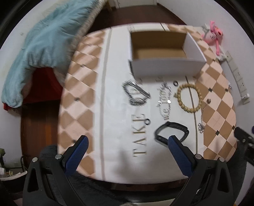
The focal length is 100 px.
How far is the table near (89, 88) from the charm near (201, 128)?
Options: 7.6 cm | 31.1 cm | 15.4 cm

31.1 cm

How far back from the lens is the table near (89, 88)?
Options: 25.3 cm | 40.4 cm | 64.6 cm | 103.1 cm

25.3 cm

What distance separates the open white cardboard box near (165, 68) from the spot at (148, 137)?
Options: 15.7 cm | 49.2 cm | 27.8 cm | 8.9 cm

15.7 cm

